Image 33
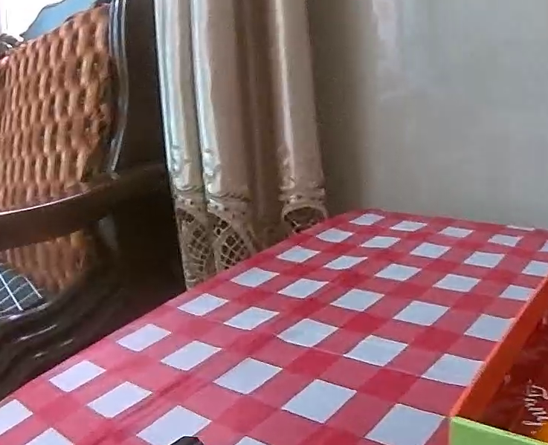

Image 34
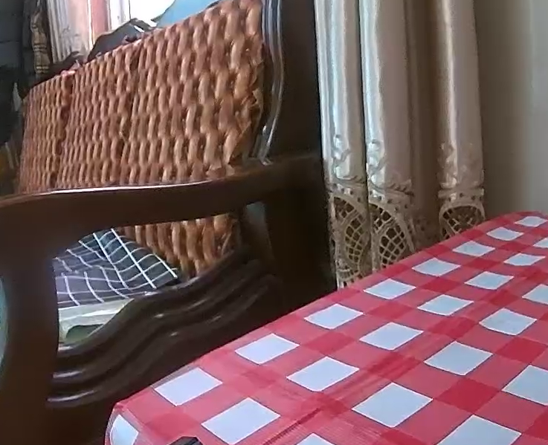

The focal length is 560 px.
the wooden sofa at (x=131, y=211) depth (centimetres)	62
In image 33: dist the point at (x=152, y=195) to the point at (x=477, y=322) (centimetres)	53
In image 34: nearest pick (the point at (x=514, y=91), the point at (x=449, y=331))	point at (x=449, y=331)
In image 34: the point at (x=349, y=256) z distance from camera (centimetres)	72
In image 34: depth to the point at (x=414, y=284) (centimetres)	44
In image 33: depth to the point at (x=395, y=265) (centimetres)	48
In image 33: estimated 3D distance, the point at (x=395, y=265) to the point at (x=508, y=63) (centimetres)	28
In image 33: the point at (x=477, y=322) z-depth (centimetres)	36
